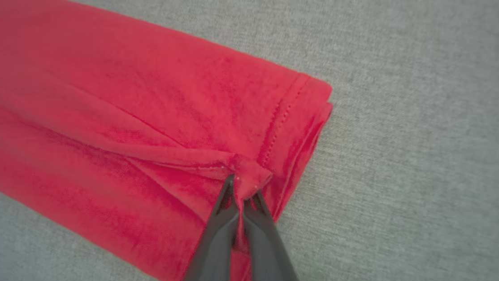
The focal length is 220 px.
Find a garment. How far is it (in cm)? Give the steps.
Position in the image: (110, 112)
Edges: (76, 232), (149, 23)
Size in pixels = sqrt((149 - 76)**2 + (232 - 23)**2) = 221 px
Real size ~ 13.2 cm
Depth = focal length * real size / size in pixels = 220 * 13.2 / 221 = 13.1 cm
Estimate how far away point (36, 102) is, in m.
0.14
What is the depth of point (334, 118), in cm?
11.5
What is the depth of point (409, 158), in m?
0.11
